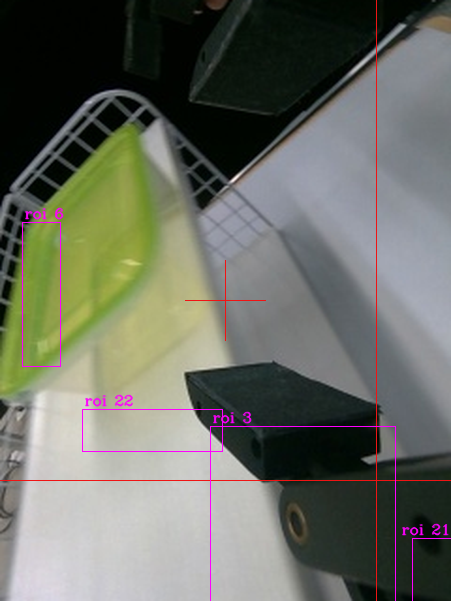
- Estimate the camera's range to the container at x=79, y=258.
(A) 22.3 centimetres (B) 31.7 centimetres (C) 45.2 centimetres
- A
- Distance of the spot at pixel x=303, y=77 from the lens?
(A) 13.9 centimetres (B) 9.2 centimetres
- B
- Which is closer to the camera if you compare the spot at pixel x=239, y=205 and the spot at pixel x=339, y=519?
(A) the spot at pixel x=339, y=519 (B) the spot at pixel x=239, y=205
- A
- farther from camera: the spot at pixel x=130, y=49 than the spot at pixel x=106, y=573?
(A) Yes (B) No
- A
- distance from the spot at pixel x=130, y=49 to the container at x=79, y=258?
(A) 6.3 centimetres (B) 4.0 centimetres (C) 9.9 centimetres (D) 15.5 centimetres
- D
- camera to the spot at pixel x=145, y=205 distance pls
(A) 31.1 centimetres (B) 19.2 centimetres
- B
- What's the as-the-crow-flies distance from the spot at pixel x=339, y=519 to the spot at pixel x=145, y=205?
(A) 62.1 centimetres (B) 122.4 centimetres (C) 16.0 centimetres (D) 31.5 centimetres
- C
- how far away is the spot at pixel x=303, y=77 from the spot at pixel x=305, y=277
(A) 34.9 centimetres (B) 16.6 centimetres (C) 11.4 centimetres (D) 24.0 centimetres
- A
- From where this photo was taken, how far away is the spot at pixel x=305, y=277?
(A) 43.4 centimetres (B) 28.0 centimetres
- A
